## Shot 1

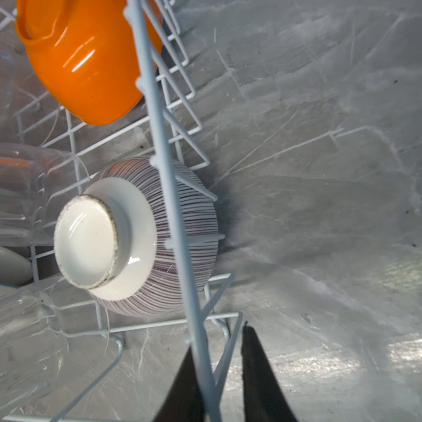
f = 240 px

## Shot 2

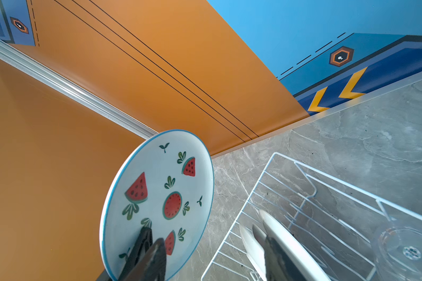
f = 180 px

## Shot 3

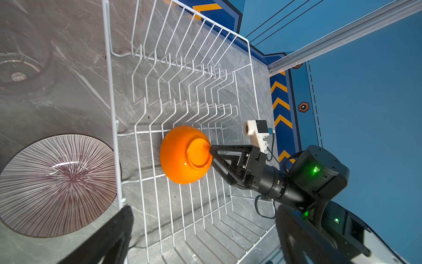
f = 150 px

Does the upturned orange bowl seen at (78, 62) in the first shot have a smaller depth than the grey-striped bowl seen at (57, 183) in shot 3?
Yes.
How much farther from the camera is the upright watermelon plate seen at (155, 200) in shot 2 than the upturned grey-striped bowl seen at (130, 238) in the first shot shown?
11.2 cm.
